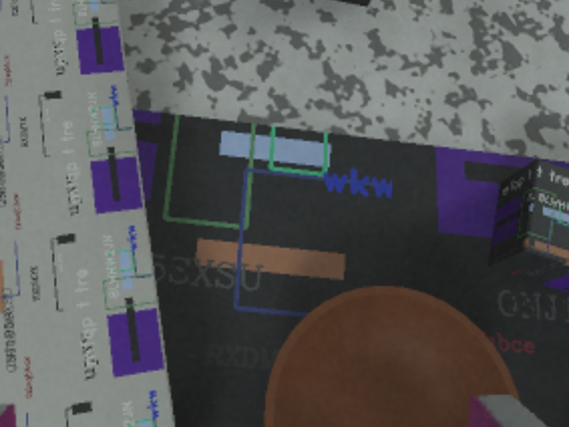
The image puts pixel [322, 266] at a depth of 240 millimeters.
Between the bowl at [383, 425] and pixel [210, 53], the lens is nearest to the bowl at [383, 425].
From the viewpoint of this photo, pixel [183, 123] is 248 millimeters away.
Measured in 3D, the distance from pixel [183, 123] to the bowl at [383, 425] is 141 millimeters.
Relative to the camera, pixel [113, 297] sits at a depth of 184 millimeters.
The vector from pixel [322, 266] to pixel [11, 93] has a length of 132 millimeters.
